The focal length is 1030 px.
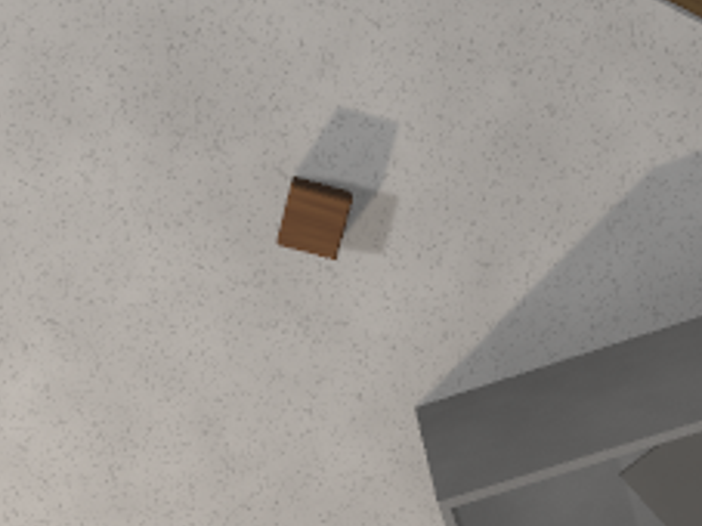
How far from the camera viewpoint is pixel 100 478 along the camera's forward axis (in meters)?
0.419

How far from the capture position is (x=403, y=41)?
38.4 cm

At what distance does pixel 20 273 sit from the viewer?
399 mm

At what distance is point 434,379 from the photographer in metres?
0.413

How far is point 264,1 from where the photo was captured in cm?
38.0

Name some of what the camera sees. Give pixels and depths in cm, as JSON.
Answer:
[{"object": "block", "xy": [313, 218], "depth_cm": 37.4}]

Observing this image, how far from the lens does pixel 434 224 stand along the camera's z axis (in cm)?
39.9

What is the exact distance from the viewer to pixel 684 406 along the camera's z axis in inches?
13.38
